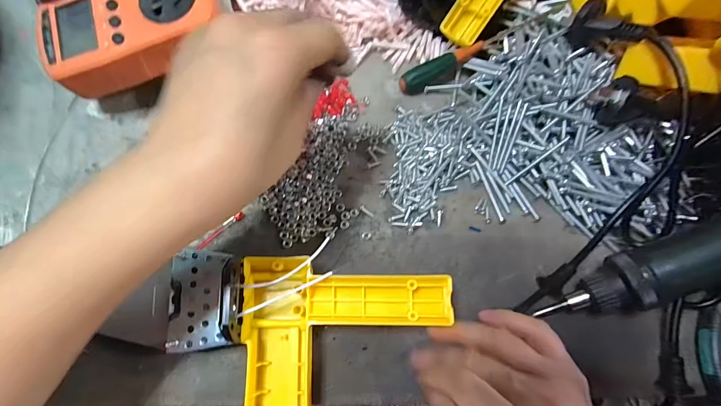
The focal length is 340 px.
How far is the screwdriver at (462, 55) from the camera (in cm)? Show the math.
Opposite edges: (399, 90), (547, 16)
Real span across the line of sight: about 14.4 cm
Span in the image = sqrt((547 - 399)^2 + (90 - 16)^2) = 165 px
Distance from the camera = focal length * real span / span in the image = 340 * 14.4 / 165 = 29.7 cm
